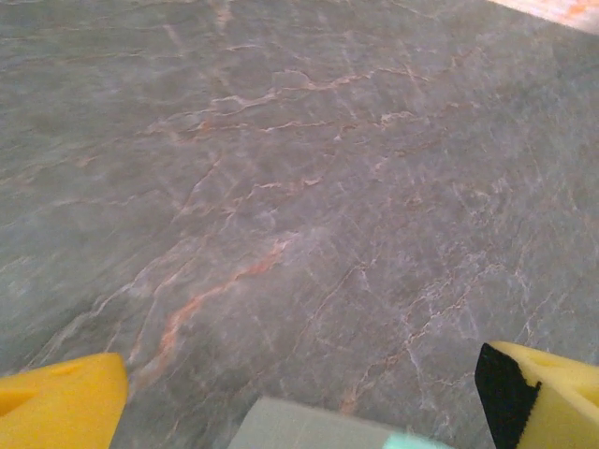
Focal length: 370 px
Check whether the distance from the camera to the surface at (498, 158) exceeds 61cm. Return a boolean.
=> false
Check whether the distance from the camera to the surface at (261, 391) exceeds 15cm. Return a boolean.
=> true
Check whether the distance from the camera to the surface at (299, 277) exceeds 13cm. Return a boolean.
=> true
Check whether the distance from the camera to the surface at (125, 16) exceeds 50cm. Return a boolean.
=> false
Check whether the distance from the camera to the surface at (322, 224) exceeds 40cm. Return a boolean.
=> false
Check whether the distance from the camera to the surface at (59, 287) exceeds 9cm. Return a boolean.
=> true
